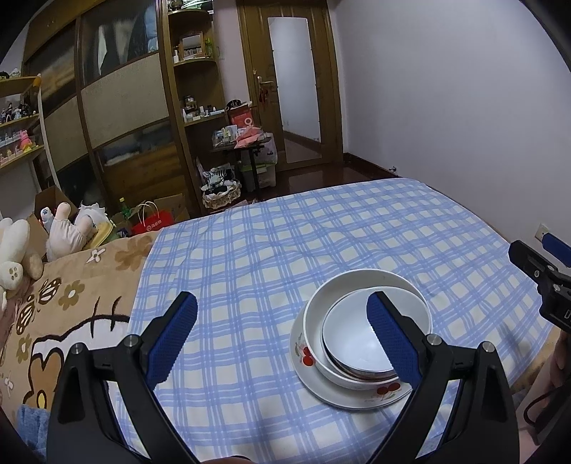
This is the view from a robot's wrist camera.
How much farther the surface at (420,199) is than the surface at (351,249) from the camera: 13.4 centimeters.
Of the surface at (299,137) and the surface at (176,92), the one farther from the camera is the surface at (299,137).
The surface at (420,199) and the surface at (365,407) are 55.9 centimeters apart.
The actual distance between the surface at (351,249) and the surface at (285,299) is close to 16.1 centimeters.
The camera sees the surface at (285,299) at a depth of 34.2 centimeters.
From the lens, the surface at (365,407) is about 17.0 centimeters away.
